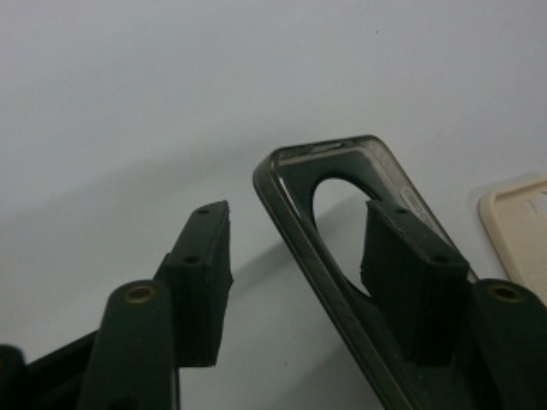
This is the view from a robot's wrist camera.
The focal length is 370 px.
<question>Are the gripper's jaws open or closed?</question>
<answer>The gripper's jaws are open, with a clear gap between them.</answer>
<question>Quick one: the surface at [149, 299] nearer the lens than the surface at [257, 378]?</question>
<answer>yep</answer>
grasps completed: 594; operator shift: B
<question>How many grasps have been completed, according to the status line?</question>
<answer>594 grasps</answer>
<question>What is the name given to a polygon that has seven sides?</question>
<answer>A heptagon</answer>
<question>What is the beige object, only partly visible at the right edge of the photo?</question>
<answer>It appears to be a phone case.</answer>
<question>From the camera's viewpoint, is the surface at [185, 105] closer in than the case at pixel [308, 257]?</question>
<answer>nope</answer>
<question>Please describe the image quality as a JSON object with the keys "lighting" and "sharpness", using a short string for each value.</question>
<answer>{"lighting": "dim", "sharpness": "somewhat soft"}</answer>
